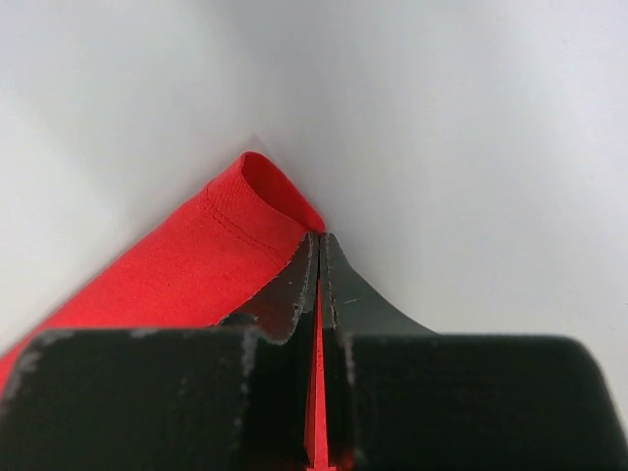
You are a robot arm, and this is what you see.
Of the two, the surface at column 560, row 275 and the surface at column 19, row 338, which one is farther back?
Probably the surface at column 19, row 338.
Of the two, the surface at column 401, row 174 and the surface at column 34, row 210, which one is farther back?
Probably the surface at column 34, row 210.
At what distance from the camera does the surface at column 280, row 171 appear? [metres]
0.138 metres, roughly.
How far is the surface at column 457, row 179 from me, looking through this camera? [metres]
Maybe 0.131 metres.
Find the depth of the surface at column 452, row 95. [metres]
The surface at column 452, row 95 sits about 0.124 metres away.
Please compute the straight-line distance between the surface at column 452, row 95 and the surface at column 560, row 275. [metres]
Best guess: 0.073 metres.
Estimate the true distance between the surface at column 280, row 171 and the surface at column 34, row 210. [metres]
They're about 0.112 metres apart.
